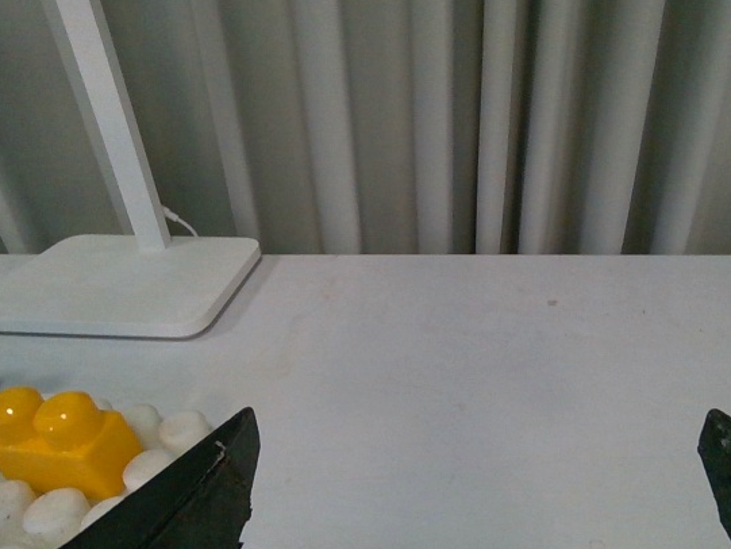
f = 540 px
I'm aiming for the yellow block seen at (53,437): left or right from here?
Left.
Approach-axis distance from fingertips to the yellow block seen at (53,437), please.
Approx. 0.113 m.
